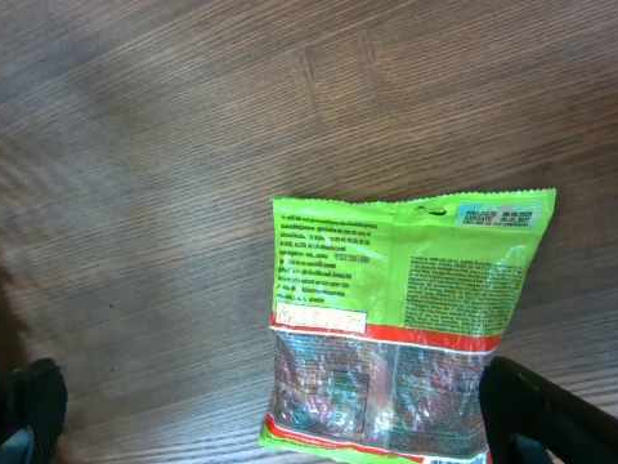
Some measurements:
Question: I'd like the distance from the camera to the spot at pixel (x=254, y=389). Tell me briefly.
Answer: 0.269 m.

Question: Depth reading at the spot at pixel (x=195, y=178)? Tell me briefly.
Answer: About 0.254 m from the camera.

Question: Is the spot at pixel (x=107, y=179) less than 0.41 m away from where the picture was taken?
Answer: yep

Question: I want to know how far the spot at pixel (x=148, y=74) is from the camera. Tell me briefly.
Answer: Maybe 0.248 m.

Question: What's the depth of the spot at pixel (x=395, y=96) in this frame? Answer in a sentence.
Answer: I'd estimate 0.242 m.

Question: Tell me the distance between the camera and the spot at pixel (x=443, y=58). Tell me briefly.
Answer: Roughly 0.238 m.

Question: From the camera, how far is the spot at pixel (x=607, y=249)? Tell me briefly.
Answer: 0.246 m, roughly.

